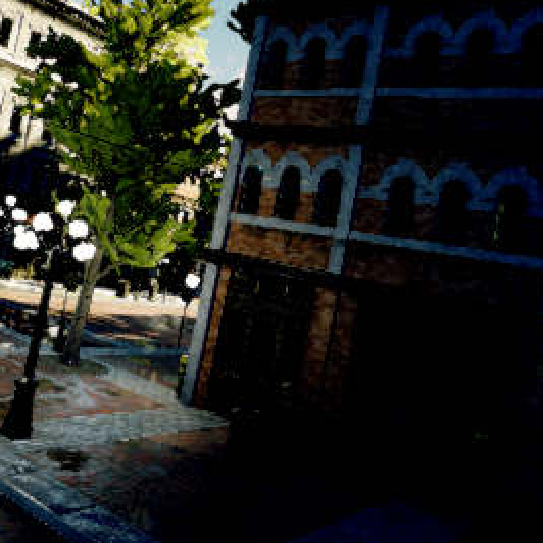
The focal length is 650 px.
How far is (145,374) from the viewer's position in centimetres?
1681

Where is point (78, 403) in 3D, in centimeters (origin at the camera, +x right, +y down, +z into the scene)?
(-373, 246, 1298)

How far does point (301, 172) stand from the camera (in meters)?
13.3

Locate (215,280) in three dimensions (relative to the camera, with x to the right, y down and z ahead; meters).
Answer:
(-1.20, 0.11, 14.19)

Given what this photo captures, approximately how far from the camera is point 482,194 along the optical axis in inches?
438

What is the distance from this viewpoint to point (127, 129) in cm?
1441

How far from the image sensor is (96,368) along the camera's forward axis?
1620 centimetres

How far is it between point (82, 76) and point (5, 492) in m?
9.78

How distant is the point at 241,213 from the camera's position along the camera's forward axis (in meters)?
14.3

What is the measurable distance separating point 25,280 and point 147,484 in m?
25.9

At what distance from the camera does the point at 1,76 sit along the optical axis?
30.1 metres

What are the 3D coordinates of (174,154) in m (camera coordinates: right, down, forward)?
(-2.44, -3.04, 16.23)

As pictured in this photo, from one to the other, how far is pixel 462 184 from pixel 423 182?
0.67 m

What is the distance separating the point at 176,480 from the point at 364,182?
6248 mm

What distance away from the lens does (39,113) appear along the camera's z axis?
15.0m

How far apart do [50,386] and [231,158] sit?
611 cm

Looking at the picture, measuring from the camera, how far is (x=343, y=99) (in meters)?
12.9
